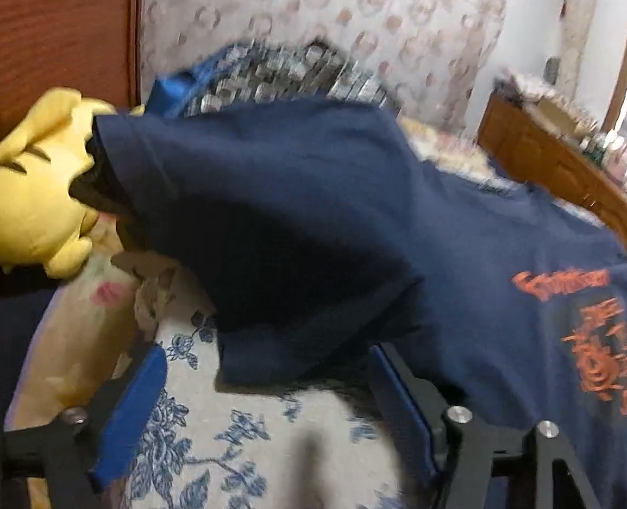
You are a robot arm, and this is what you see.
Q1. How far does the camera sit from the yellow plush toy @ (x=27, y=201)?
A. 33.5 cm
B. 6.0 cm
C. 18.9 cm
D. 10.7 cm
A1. A

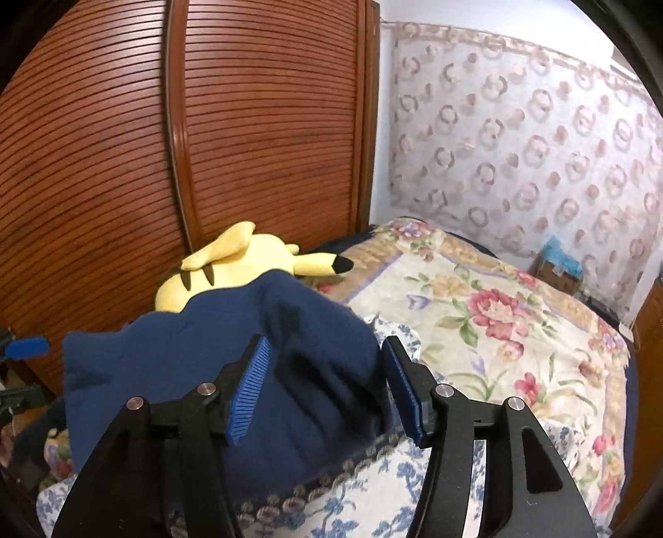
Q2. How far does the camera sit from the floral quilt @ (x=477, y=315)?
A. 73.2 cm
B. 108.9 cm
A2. A

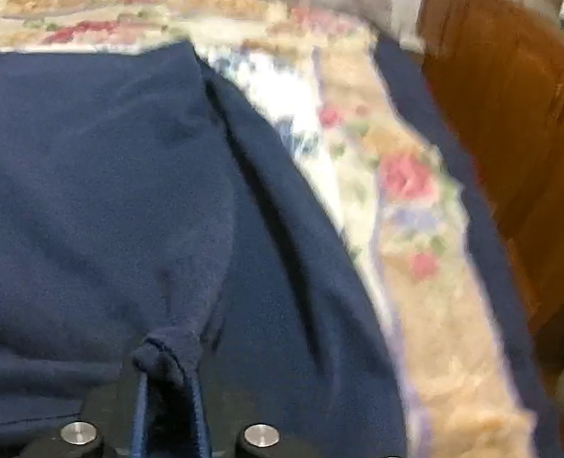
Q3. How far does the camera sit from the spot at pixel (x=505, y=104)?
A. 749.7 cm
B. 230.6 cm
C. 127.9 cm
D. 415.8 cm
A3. C

